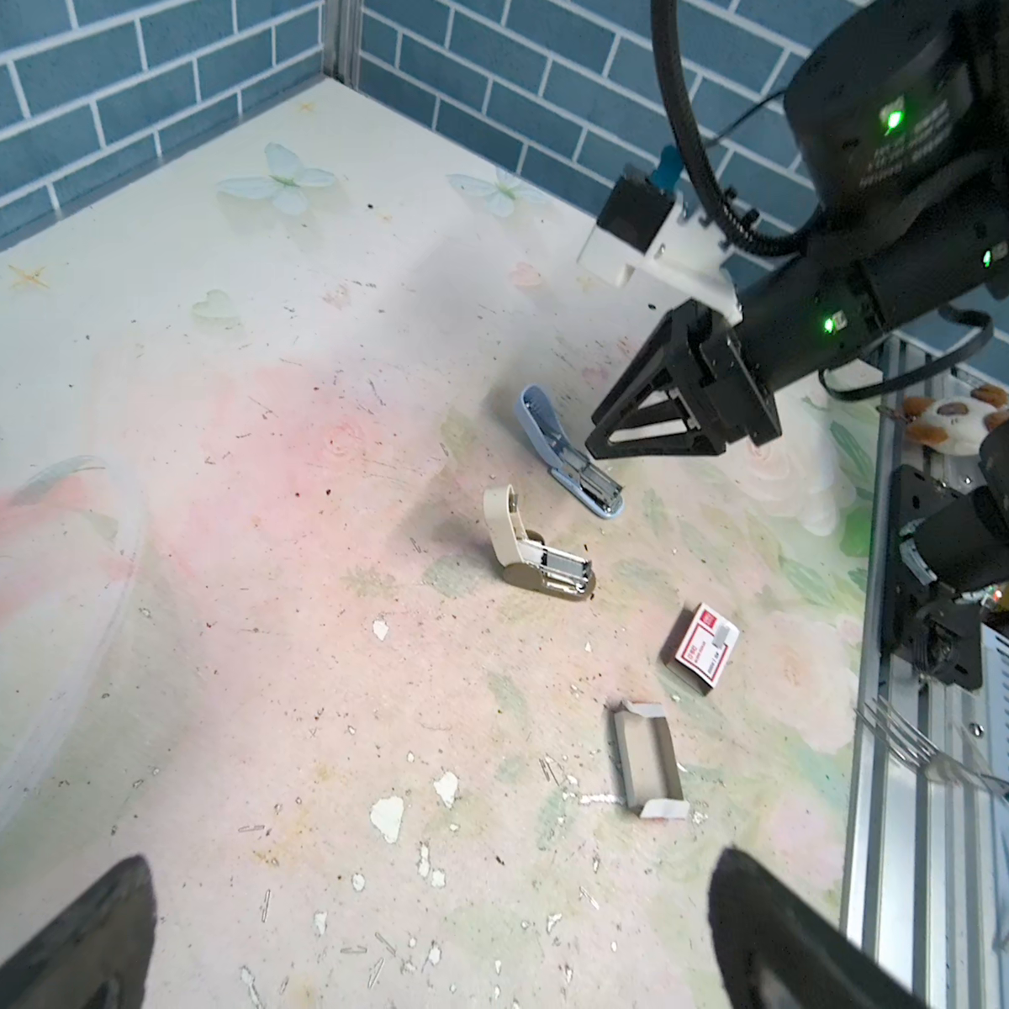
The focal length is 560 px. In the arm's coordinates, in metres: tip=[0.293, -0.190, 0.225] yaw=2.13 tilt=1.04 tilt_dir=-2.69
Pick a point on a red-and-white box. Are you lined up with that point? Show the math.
Red-and-white box: pixel (694, 665)
Spot straight below the gripper: (341, 919)
Error right in the picture ≈ 0.217 m
Error up in the picture ≈ 0.127 m
Picture right, in the arm's axes = (cos(yaw), sin(yaw)) = (cos(2.13), sin(2.13)) = (-0.531, 0.848)
Picture up, in the arm's axes = (-sin(yaw), cos(yaw)) = (-0.848, -0.531)
Move = error right · picture right + error up · picture up = 0.217 · (-0.531, 0.848) + 0.127 · (-0.848, -0.531) = (-0.223, 0.117) m
Goal = tip + move = (0.293, -0.190) + (-0.223, 0.117) = (0.070, -0.073) m
Length of the move = √((-0.223)² + 0.117²) = 0.252 m
Lined up (within 0.02 m)? 0.252 ≥ 0.02, so no
